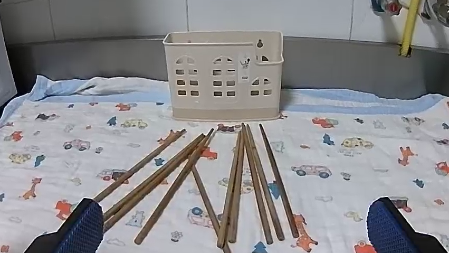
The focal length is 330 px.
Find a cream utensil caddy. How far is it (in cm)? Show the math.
Location: (222, 78)
Edges: (168, 75), (281, 75)
Size in pixels = 281 - 168 = 113 px
Actual size ≈ 18.9 cm
Distance = focal length · actual size / size in pixels = 330 · 18.9 / 113 = 55.2 cm
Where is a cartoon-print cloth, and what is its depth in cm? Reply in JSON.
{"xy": [391, 162], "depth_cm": 45.2}
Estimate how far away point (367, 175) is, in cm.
42.9
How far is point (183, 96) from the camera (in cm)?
55.3
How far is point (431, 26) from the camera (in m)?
0.588
